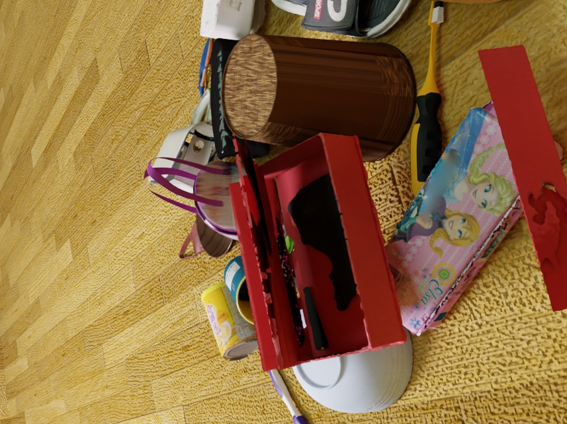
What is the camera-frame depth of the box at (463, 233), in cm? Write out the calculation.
Edges: (492, 103), (412, 333)
True size parallel to the image plane ≈ 22.8 cm
Size in the image = √((492 − 412)² + (333 − 103)²) = 244 px
Focal length ≈ 610 px
Distance = focal length × true size ÷ size in the image = 610 × 22.8 ÷ 244 = 57.0 cm
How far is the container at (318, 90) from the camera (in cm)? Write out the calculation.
Edges: (221, 90), (414, 104)
True size parallel to the image plane ≈ 20.2 cm
Size in the image = √((414 − 221)² + (104 − 90)²) = 194 px
Distance = focal length × true size ÷ size in the image = 610 × 20.2 ÷ 194 = 63.5 cm
